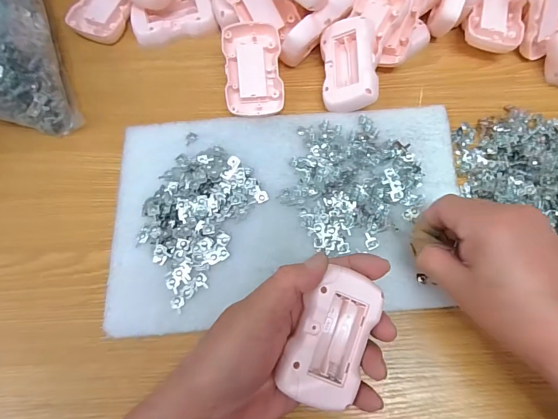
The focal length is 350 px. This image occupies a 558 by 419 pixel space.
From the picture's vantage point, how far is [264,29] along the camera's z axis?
1.109 ft

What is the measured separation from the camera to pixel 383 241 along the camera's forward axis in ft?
0.972

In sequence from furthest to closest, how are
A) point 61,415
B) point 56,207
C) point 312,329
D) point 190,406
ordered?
point 56,207 > point 61,415 > point 312,329 > point 190,406

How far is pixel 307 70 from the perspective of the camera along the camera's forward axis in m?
0.364

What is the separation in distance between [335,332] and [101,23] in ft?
1.250

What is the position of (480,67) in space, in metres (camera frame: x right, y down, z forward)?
(0.218, -0.152, 0.359)

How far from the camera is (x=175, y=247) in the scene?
11.85 inches

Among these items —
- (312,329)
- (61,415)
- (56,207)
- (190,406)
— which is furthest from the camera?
(56,207)

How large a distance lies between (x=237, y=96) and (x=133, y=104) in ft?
0.348

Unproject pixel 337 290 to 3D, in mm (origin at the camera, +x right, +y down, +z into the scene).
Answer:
(39, 53, 231)

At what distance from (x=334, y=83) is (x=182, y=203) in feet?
0.584

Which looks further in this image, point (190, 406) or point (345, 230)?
point (345, 230)

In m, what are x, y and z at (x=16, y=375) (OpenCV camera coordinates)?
(-0.201, 0.127, 0.295)

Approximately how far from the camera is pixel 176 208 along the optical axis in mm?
310

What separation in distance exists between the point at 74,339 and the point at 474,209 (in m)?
0.318

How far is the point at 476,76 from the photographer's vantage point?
0.357 meters

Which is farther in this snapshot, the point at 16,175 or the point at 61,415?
the point at 16,175

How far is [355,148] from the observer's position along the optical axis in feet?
1.051

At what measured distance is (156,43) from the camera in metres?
0.372

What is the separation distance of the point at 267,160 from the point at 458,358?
0.750 feet

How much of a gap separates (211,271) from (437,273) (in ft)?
0.573

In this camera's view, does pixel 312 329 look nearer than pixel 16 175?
Yes

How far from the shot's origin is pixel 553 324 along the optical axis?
186mm
